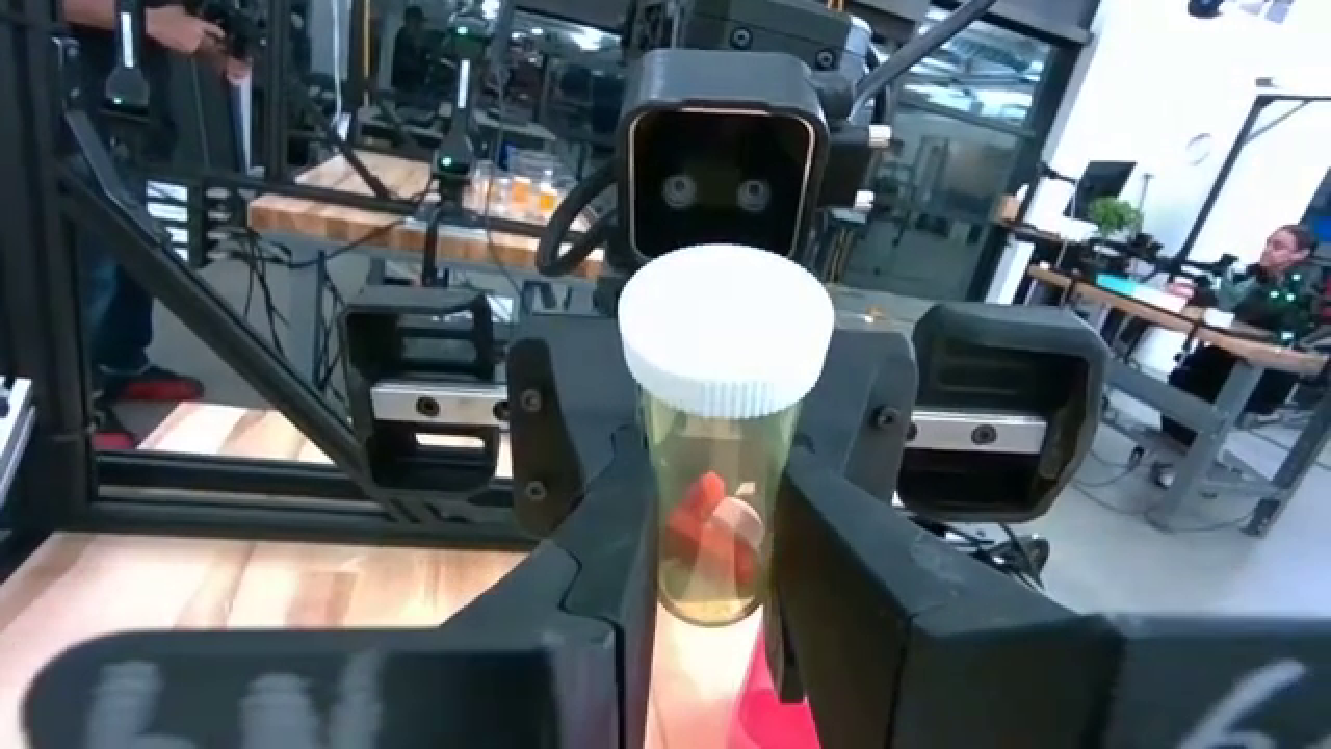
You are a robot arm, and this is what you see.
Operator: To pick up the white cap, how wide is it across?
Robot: ~2.5 centimeters.
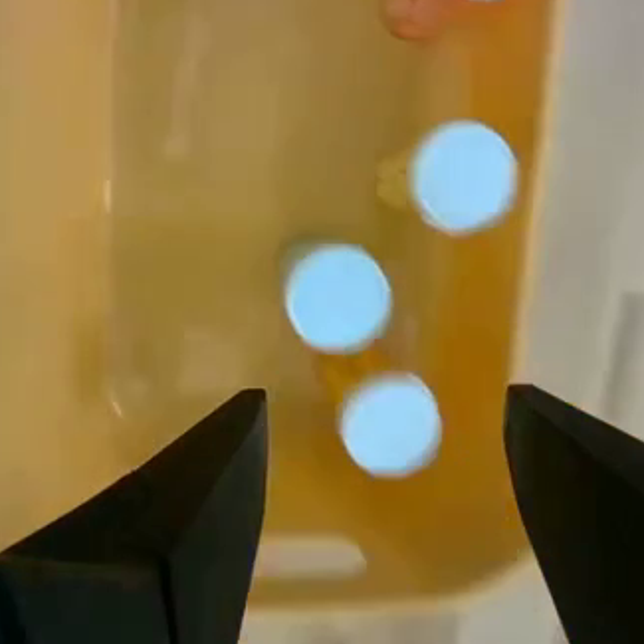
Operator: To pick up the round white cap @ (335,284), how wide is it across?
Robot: ~2.7 centimeters.
